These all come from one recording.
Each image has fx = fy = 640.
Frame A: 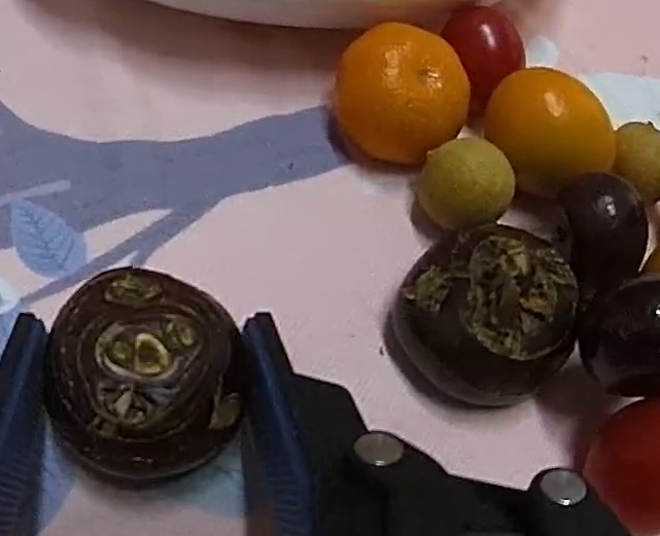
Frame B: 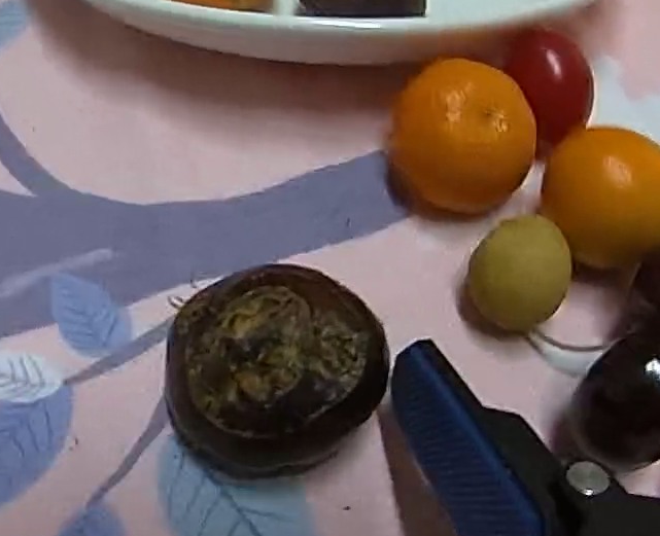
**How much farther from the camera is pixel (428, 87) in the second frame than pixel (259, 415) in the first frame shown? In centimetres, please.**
4.1 cm

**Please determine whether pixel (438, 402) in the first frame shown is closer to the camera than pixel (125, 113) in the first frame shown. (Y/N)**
Y

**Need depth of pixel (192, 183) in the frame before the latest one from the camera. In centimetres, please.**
16.0 cm

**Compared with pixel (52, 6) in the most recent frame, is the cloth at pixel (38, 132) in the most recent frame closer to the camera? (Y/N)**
Y

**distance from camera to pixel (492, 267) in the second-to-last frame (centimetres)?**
13.4 cm

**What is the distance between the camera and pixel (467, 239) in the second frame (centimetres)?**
15.8 cm

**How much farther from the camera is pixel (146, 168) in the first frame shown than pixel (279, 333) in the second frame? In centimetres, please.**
4.5 cm

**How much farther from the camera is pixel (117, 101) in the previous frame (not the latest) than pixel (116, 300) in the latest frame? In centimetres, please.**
2.8 cm

